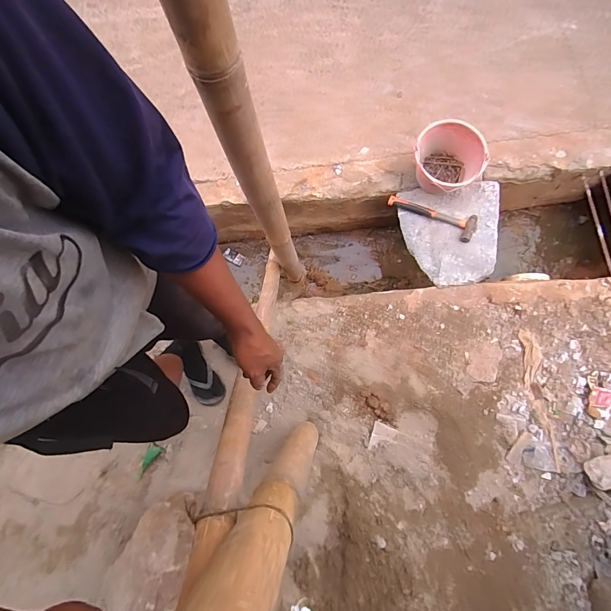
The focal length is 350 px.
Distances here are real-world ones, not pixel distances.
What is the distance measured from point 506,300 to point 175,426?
3.882ft

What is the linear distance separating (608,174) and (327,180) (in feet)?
3.697

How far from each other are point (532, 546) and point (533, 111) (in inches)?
62.78

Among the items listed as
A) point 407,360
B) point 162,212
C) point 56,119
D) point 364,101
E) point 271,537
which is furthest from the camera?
point 364,101

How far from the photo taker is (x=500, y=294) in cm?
129.3

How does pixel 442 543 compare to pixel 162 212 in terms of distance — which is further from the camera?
pixel 442 543

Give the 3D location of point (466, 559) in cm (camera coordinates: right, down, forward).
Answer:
(48.1, 75.5, 105.6)

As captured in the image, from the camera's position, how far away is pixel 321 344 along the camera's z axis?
1.268 metres

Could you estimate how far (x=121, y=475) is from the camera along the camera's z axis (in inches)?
42.42

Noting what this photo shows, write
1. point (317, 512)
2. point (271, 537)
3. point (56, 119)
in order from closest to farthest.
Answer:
point (56, 119) → point (271, 537) → point (317, 512)

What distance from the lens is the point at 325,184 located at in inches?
55.61

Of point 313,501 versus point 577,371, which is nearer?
point 313,501

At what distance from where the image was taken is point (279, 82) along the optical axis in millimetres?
1547

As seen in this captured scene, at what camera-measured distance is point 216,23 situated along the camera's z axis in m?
0.354

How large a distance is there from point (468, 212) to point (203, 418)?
3.963 feet

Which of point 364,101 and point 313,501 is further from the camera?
point 364,101

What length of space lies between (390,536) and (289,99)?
5.453 ft

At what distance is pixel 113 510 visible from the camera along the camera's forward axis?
3.487 feet

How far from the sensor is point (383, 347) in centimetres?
124.8

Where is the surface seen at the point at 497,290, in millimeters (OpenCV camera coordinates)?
(711, -56, 1292)

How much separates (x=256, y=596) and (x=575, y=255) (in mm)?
1853

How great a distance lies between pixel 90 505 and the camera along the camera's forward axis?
112.3 cm

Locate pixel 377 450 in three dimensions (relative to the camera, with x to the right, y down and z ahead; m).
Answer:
(0.240, 0.480, 1.176)
